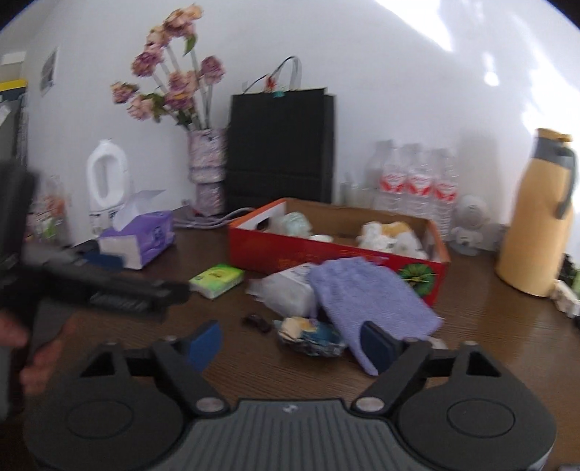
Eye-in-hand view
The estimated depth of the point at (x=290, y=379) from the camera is 9.0 inches.
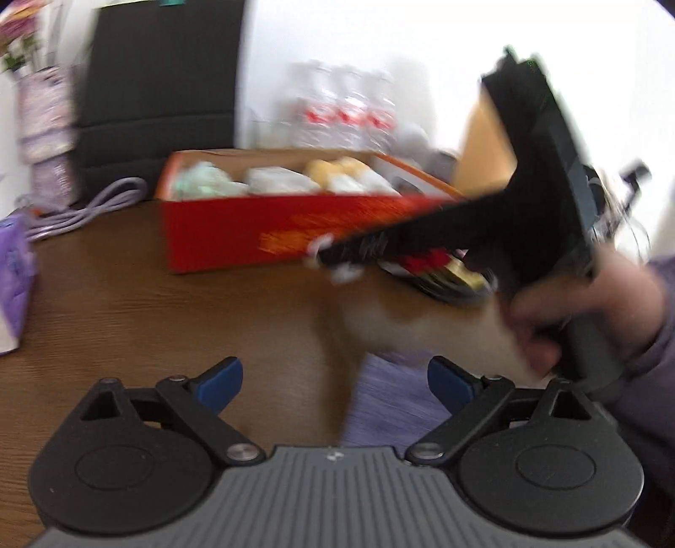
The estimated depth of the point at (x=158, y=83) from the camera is 12.8 inches.
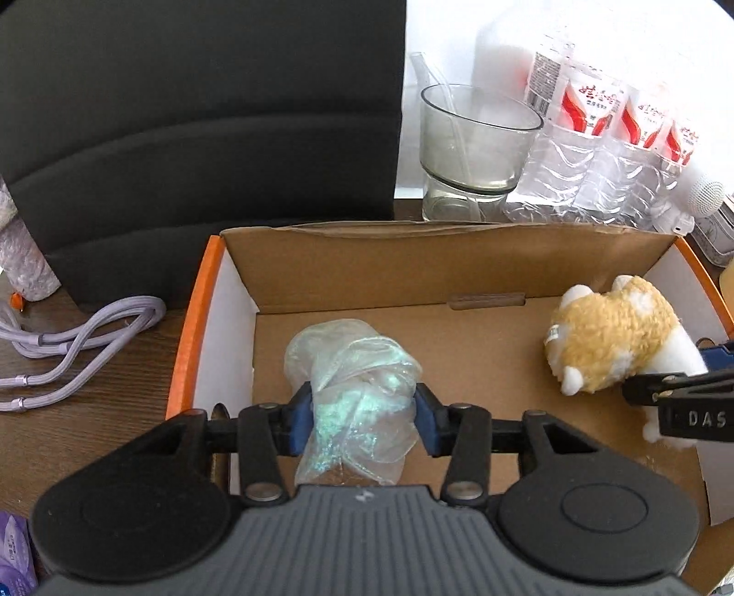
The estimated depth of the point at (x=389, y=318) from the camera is 8.4 inches.
